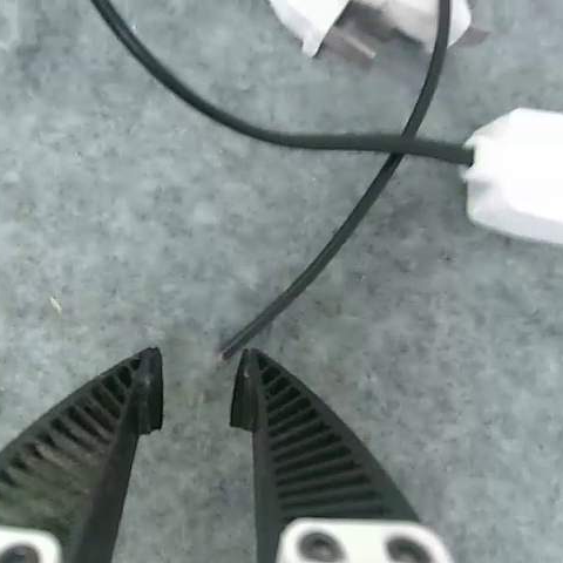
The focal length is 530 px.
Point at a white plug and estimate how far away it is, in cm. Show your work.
Pixel: (517, 175)
Endpoints: (515, 110), (515, 236)
Size in the image = 236 - 110 = 126 px
True size ≈ 3.4 cm
Depth = focal length · true size / size in the image = 530 · 3.4 / 126 = 14.3 cm
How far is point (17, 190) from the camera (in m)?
0.142
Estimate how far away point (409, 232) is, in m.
0.156
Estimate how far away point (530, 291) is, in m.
0.159
